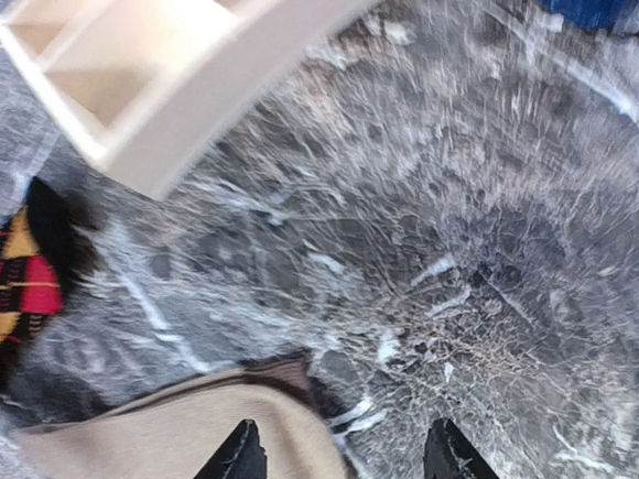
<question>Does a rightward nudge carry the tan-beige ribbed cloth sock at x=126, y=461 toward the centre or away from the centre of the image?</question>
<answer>toward the centre</answer>
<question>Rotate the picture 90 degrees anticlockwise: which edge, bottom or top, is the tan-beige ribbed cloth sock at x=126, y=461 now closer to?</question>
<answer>bottom</answer>
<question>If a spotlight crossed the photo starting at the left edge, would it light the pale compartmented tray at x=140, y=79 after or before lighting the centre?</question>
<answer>before</answer>
